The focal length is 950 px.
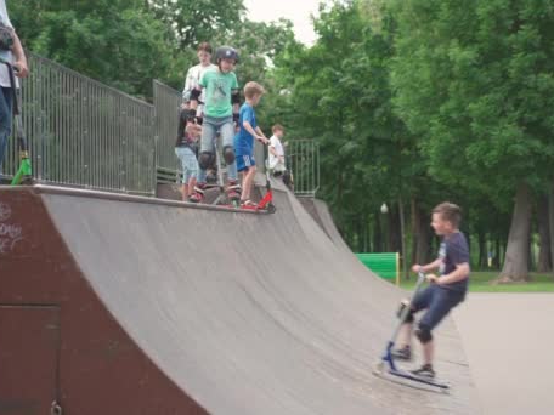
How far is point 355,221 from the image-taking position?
55.8m

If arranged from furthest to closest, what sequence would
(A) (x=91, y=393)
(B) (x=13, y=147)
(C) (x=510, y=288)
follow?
(C) (x=510, y=288)
(B) (x=13, y=147)
(A) (x=91, y=393)

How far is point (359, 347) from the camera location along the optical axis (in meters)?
8.38

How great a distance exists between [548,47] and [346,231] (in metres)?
26.7

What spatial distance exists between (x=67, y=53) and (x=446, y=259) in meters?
27.6

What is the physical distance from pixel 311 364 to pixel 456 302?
1.66 metres

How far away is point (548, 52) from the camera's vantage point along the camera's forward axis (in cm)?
3399

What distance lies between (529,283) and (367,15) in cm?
2136

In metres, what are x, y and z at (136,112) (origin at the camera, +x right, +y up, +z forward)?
(-1.79, 1.22, 12.18)

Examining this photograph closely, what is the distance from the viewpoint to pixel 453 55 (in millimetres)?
33254

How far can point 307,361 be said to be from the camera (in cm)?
642

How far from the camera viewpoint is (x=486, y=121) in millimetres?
33427

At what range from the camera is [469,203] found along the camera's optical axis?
4952 cm

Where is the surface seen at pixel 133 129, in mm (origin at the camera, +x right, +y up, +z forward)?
(-1811, 987, 12032)

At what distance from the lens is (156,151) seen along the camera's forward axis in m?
13.5

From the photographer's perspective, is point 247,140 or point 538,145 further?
point 538,145

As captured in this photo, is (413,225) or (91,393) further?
(413,225)

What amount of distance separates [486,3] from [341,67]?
10739 millimetres

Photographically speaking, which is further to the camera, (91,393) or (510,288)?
(510,288)

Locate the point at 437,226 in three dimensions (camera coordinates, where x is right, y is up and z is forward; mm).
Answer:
(1265, -148, 7422)

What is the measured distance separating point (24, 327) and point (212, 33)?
4101 centimetres

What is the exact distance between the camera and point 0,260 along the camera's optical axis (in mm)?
4241

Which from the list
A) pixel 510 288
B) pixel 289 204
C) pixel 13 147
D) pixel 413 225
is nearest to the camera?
pixel 13 147
